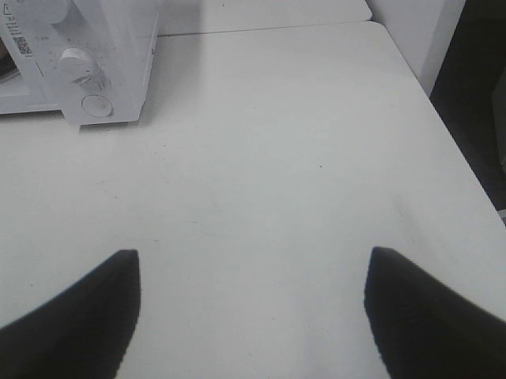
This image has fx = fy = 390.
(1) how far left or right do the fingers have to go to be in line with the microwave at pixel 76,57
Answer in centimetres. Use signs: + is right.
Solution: -18
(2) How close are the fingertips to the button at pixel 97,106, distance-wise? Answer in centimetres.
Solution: 44
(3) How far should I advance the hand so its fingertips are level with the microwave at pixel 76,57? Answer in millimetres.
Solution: 353
